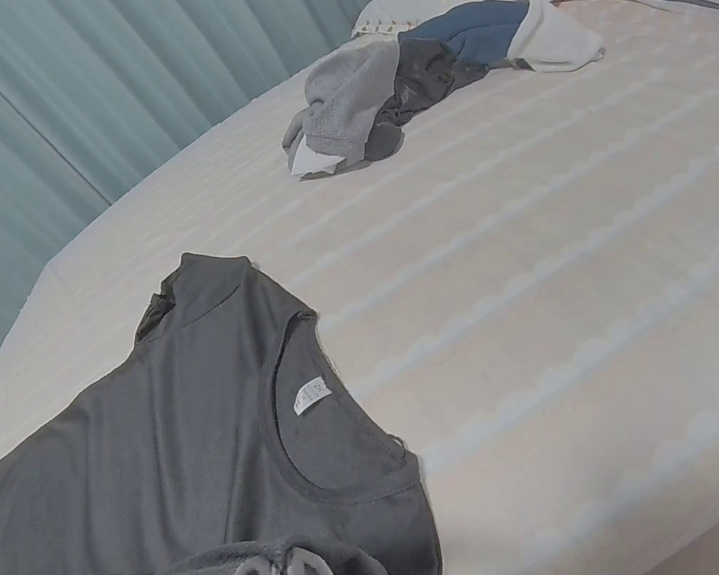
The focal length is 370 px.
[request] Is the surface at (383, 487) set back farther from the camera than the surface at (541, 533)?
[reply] Yep
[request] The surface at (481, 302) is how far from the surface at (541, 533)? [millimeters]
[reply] Between the surface at (541, 533) and the surface at (481, 302), the distance is 162 millimetres.
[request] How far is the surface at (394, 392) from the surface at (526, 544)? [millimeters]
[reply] Going straight from the surface at (394, 392) to the surface at (526, 544) covers 128 millimetres.
